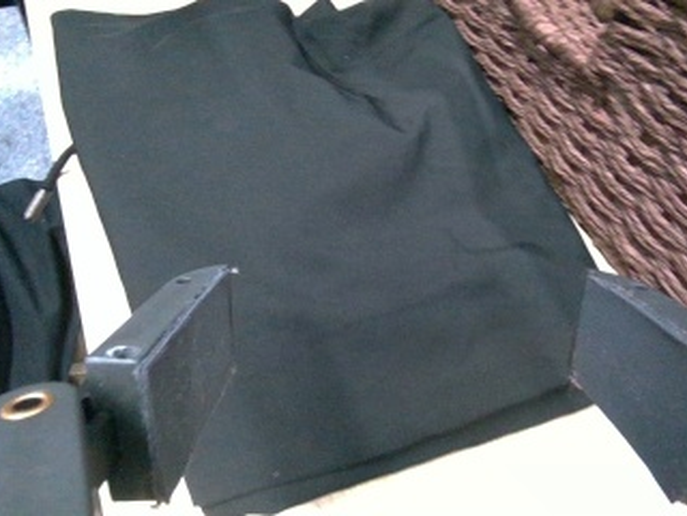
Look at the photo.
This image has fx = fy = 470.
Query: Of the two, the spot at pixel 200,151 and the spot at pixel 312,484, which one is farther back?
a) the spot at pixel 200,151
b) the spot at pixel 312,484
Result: a
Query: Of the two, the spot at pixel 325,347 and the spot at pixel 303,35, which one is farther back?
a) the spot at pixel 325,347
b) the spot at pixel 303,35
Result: b
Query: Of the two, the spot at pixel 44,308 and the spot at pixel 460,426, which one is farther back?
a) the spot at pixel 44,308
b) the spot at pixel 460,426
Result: a
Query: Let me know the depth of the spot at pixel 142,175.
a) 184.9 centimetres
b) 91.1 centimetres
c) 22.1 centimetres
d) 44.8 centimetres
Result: c
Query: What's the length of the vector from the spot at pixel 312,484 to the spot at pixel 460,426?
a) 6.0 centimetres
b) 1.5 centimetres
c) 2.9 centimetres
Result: a
